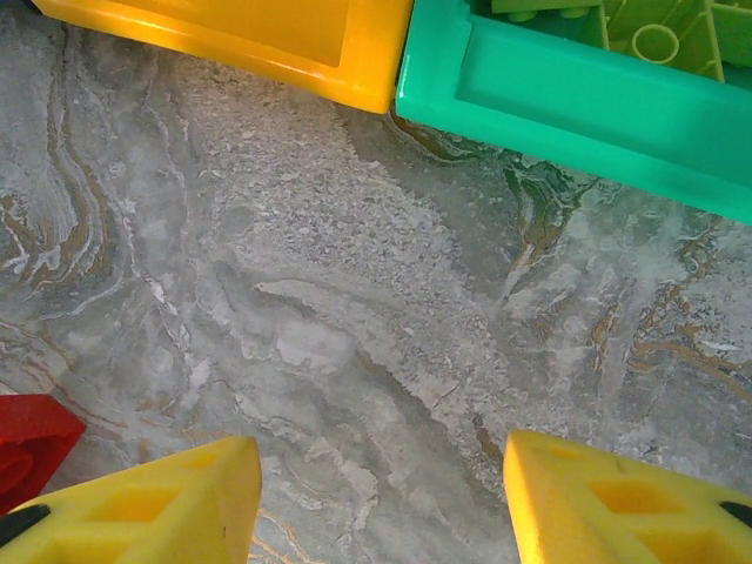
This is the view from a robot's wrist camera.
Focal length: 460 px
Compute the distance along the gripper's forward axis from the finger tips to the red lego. Approx. 2.7cm
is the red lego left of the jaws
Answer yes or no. Yes
